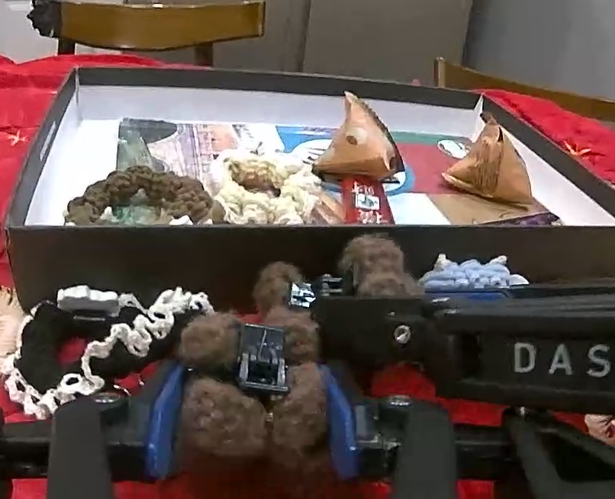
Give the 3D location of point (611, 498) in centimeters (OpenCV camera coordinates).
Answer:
(4.2, 3.4, 6.5)

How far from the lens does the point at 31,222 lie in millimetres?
226

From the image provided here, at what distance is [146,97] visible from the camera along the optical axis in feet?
1.232

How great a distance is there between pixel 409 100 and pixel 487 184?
0.405ft

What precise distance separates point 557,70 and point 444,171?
1.122 m

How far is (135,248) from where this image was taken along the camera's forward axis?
20.0 cm

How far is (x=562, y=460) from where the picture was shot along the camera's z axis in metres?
0.087

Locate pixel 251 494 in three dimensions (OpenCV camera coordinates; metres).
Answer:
(-0.015, 0.072, 0.155)

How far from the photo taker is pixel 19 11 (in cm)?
145.6

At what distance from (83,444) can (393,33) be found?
4.945 feet

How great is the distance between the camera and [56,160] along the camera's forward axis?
287 mm

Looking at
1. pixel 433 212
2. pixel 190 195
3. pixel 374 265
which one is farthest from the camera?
pixel 433 212

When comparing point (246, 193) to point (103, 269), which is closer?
point (103, 269)

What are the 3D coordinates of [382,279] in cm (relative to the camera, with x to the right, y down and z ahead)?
(2.4, 1.0, 18.1)

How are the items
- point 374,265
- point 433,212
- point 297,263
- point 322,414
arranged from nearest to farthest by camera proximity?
1. point 322,414
2. point 374,265
3. point 297,263
4. point 433,212

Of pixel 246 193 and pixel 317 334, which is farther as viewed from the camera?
pixel 246 193

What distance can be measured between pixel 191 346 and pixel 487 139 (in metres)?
0.255

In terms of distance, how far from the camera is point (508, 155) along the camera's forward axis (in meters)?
0.333

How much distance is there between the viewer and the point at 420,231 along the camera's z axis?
0.226 metres

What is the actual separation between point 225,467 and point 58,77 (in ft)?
1.385

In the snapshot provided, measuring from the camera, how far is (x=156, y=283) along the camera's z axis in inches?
8.24

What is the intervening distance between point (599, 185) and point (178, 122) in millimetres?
280

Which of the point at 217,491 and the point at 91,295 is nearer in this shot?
the point at 217,491
